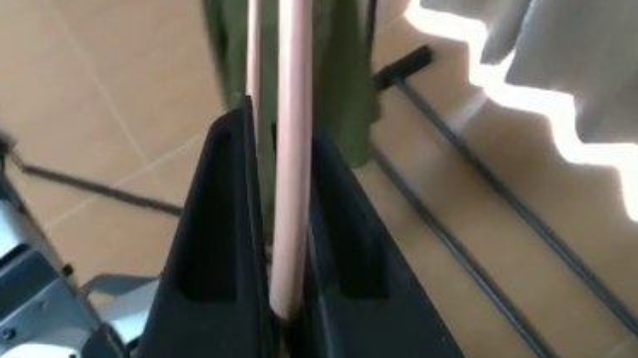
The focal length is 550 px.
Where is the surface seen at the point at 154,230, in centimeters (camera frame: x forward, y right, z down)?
(115.8, -35.4, 11.3)

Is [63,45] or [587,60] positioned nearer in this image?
[587,60]

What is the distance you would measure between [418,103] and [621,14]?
40.0 centimetres

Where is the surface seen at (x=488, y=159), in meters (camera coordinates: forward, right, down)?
(1.185, 0.334, -0.042)

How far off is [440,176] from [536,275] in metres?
0.248

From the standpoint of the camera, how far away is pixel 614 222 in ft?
3.685

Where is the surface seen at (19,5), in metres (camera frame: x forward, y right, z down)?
(1.460, -0.864, -0.502)

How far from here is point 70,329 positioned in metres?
0.408

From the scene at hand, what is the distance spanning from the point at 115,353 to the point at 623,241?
99.5 cm

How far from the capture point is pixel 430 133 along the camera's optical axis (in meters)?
1.215

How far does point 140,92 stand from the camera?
130.8 cm

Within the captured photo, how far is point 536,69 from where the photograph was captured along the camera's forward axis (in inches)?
46.68

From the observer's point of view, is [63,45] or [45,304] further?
[63,45]

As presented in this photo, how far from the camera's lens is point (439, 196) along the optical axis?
1159 mm

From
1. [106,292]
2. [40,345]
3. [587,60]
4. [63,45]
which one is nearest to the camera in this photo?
[40,345]

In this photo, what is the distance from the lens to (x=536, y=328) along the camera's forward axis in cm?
105.7

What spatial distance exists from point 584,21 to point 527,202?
344mm

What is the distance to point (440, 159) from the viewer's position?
1191 millimetres

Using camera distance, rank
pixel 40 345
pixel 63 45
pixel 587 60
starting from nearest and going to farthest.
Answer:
pixel 40 345 → pixel 587 60 → pixel 63 45

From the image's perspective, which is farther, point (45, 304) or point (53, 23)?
point (53, 23)

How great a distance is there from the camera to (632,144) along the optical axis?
1.152 meters

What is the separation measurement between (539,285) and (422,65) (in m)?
0.515

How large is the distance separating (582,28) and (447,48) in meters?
0.301
